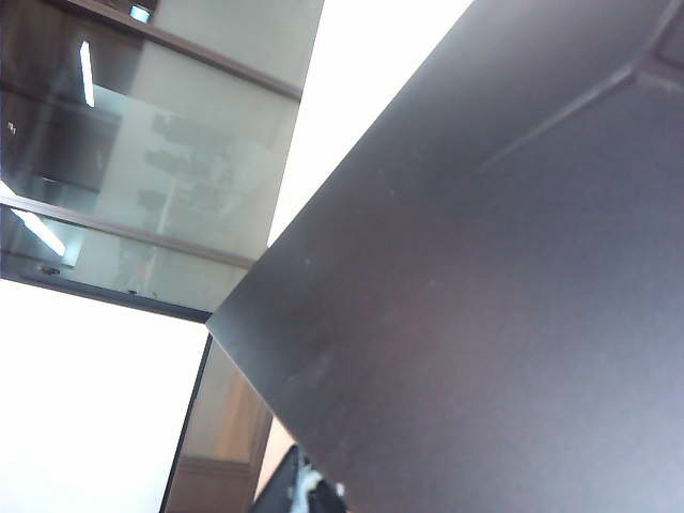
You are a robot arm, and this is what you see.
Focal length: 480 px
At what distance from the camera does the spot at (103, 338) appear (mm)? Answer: Estimated at 1124 millimetres.
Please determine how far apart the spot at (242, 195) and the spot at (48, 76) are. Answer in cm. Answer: Straight line: 101.6 centimetres.
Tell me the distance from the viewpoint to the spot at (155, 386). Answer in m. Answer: Maybe 1.155 metres.
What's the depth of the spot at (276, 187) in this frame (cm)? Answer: It's about 261.2 centimetres away.
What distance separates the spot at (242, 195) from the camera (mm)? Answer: Somewhere near 2539 millimetres.
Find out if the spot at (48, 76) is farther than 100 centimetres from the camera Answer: Yes.
